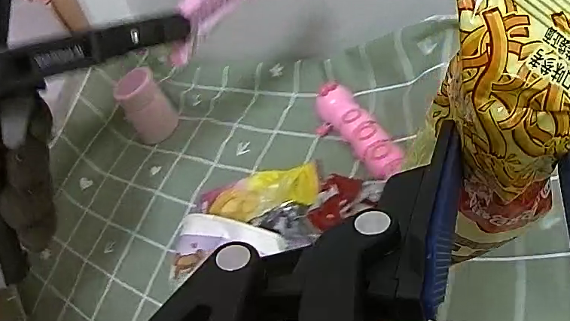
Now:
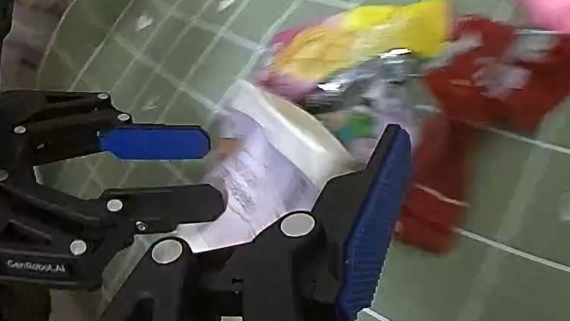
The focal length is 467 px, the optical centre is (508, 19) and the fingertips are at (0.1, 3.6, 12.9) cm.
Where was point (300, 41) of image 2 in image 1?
[223, 199]
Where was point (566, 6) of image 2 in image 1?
[392, 163]
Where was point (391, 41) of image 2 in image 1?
[283, 195]
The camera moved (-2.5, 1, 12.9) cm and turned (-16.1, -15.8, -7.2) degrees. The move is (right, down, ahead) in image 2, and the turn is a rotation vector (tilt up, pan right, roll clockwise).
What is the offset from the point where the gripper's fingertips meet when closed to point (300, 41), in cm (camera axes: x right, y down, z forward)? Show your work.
Same point in image 1: (223, 199)
Lens distortion: too large to triangulate
Depth ≈ 24.8 cm
Right of the camera ≈ -11.9 cm
Down from the camera ≈ 1.2 cm
From the fingertips = (right, down, depth) - fingertips = (-11.9, 1.2, 24.8) - (0.1, 3.6, 12.9) = (-12.0, -2.4, 11.9) cm
Would closing now pinch that exact spot? no
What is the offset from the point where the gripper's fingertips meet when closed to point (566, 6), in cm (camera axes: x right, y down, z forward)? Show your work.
Same point in image 1: (392, 163)
Lens distortion: too large to triangulate
Depth ≈ 22.2 cm
Right of the camera = (x - centre x) × depth / focal length = (566 - 508) × 22.2 / 467 = 2.8 cm
Down from the camera = (y - centre y) × depth / focal length = (6 - 19) × 22.2 / 467 = -0.6 cm
From the fingertips = (right, down, depth) - fingertips = (2.8, -0.6, 22.2) - (0.1, 3.6, 12.9) = (2.7, -4.2, 9.3) cm
Would closing now pinch that exact spot? no
